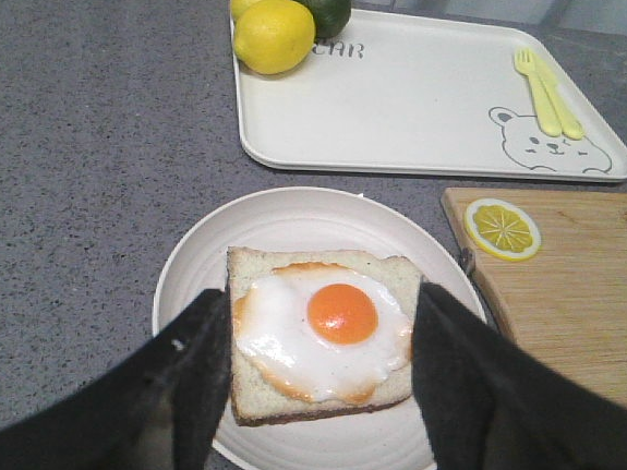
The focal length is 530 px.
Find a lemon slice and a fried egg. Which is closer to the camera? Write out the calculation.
Lemon slice: at (499, 227), depth: about 40.3 cm
Fried egg: at (325, 333), depth: about 30.4 cm
Depths: 30.4 < 40.3
Closer to the camera: fried egg
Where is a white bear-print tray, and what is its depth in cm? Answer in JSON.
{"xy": [405, 94], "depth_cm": 53.9}
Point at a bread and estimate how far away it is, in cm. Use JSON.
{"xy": [260, 404], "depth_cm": 27.8}
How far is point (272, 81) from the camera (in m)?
0.506
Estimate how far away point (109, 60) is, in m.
0.482
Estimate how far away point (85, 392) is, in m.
0.075
